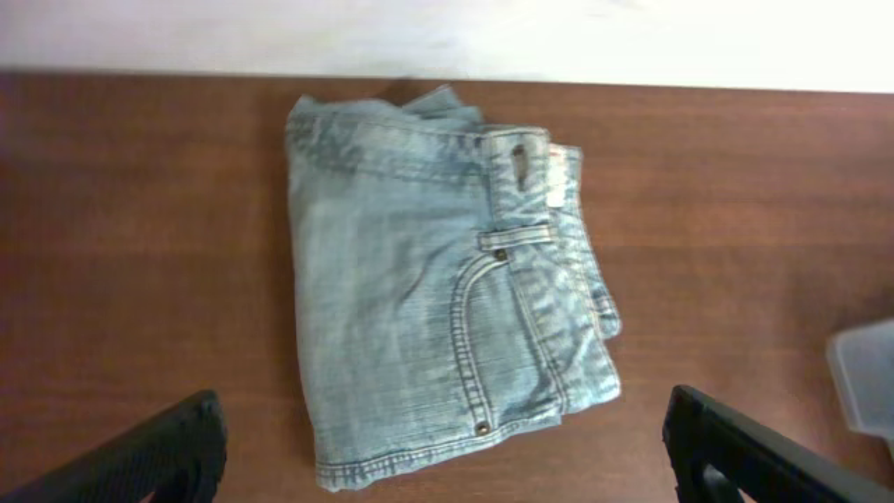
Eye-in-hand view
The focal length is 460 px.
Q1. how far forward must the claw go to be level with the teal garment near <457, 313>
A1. Around 6.9 in forward.

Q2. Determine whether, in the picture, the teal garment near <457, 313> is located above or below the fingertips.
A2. In the picture, the teal garment near <457, 313> is above the fingertips.

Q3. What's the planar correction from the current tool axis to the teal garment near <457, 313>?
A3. It's 0.2 in right and 3.6 in down in the gripper's frame.

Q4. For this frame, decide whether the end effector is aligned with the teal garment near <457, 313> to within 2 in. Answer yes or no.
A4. no

